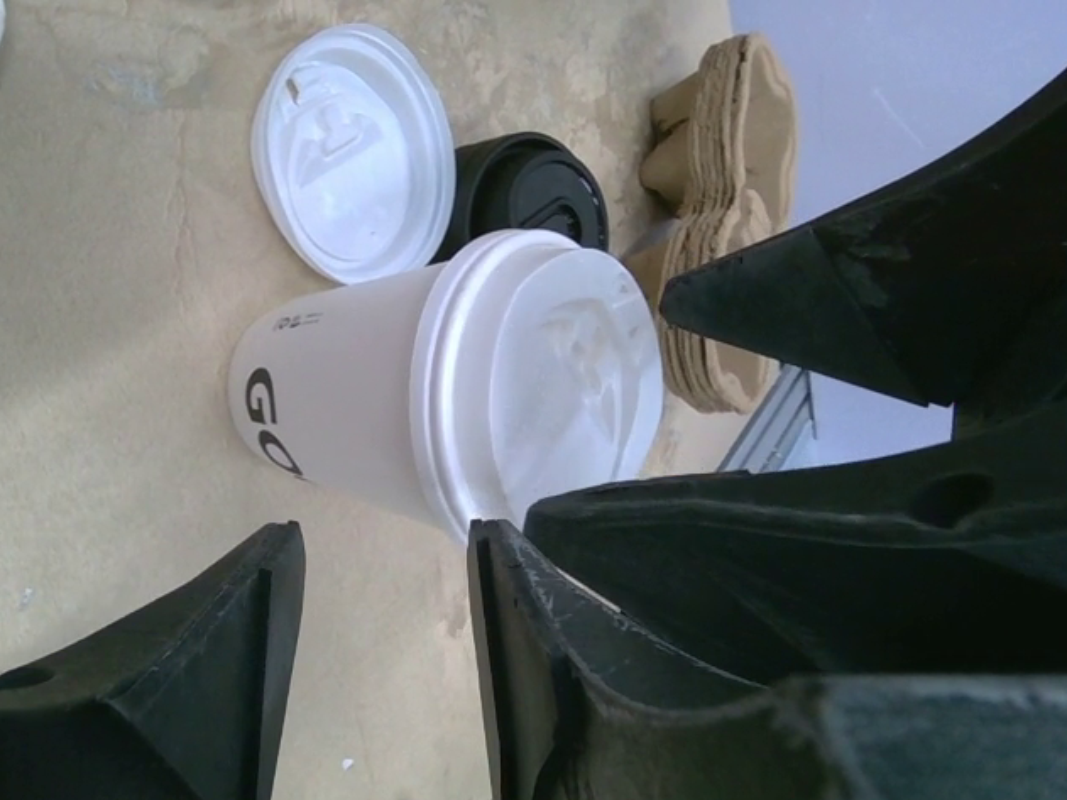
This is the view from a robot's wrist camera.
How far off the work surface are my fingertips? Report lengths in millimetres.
The drop is 113 mm.
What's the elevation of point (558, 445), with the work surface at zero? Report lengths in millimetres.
It's 119 mm up.
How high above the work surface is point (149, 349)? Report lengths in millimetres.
It's 0 mm up.
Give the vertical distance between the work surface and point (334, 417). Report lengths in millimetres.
Its height is 67 mm.
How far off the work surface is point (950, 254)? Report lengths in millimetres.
Its height is 191 mm.
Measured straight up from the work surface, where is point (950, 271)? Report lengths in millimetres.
It's 191 mm up.
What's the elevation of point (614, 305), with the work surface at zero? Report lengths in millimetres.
Its height is 122 mm.
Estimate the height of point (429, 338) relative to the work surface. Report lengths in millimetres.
It's 105 mm up.
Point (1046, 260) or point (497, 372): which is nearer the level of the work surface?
Point (497, 372) is lower.
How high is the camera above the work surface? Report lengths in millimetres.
It's 218 mm up.
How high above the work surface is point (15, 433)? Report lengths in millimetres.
Its height is 0 mm.
